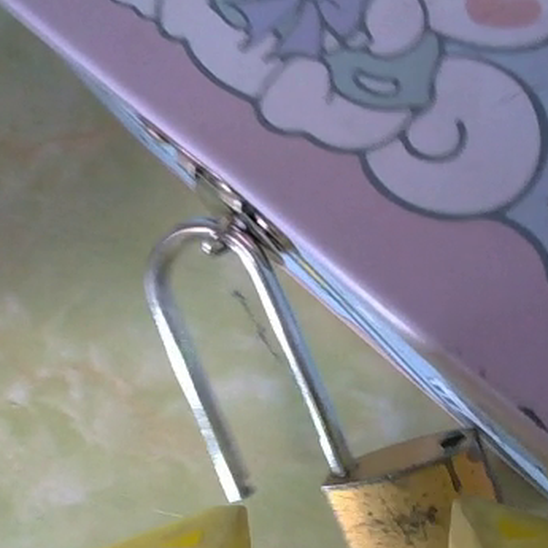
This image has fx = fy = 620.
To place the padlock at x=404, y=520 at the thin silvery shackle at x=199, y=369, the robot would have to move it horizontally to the left in the image.
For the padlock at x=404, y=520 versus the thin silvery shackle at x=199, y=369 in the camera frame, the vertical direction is down.
